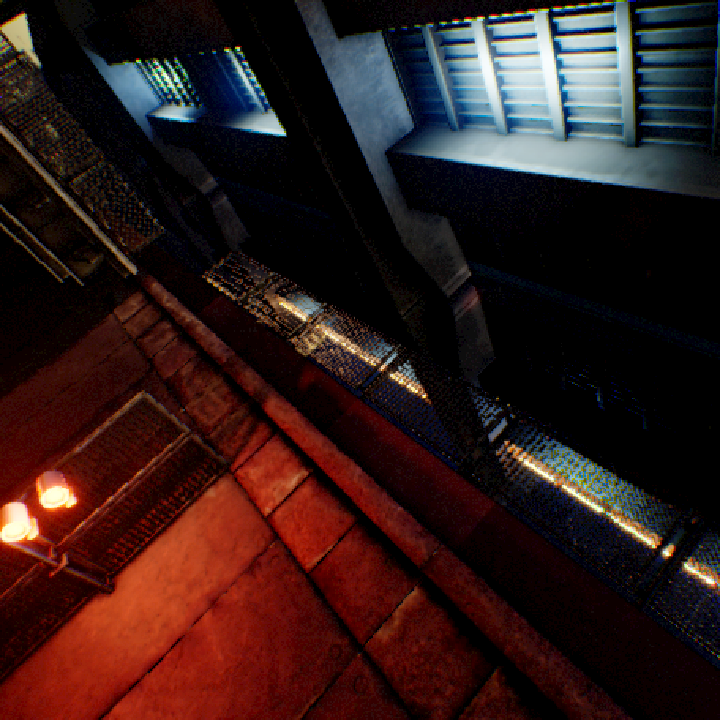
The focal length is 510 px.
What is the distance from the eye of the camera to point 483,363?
22.5 m

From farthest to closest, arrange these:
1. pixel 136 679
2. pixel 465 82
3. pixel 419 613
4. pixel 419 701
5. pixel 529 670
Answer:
1. pixel 465 82
2. pixel 136 679
3. pixel 419 613
4. pixel 419 701
5. pixel 529 670

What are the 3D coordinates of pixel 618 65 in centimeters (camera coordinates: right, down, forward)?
(498, -569, 941)

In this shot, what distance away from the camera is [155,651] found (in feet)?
22.8

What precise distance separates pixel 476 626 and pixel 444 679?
0.60 metres

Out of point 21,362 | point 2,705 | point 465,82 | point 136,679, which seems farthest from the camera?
point 21,362

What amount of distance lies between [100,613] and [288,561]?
3.15 m

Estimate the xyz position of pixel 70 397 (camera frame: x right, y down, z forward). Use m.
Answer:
(-6.88, 0.86, 12.32)

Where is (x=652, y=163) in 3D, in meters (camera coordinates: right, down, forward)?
(5.89, -3.96, 9.84)

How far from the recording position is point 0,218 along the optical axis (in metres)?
15.6

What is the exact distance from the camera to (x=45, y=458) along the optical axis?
11.1m

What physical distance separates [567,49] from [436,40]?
3715 millimetres

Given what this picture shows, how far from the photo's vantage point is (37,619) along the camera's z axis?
26.9ft

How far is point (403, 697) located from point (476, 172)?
454 inches

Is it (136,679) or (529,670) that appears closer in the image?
(529,670)

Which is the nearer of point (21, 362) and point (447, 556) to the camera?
point (447, 556)

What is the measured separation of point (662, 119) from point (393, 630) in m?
10.6

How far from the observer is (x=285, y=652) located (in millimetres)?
6168

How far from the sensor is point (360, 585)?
247 inches

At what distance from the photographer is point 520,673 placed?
197 inches

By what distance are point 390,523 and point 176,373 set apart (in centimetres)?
659

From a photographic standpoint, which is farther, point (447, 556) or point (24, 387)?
point (24, 387)

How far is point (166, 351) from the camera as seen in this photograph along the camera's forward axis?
11.8 m
